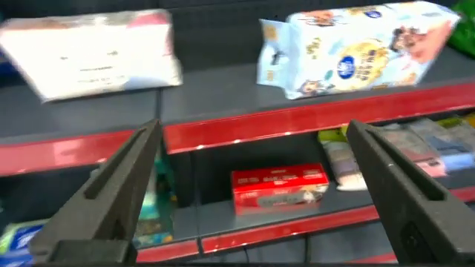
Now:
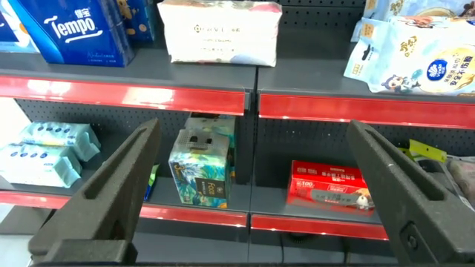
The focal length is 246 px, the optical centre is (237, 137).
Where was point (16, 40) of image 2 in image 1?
out of view
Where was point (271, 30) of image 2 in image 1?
[160, 47]
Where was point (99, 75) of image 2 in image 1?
out of view
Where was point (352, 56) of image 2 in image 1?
[262, 62]
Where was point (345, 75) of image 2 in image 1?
[259, 82]
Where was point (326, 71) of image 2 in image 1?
[239, 80]
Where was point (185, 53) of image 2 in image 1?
[61, 90]
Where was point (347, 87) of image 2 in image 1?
[264, 98]
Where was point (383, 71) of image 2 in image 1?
[295, 77]
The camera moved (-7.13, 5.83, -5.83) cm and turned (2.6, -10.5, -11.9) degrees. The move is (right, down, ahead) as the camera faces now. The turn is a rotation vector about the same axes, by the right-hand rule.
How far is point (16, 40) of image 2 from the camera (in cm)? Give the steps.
Match in image 1: out of view, so can't triangulate
Depth by eye ≈ 48.6 cm
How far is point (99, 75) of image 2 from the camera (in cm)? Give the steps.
Match in image 1: out of view, so can't triangulate
Depth by eye ≈ 42.7 cm
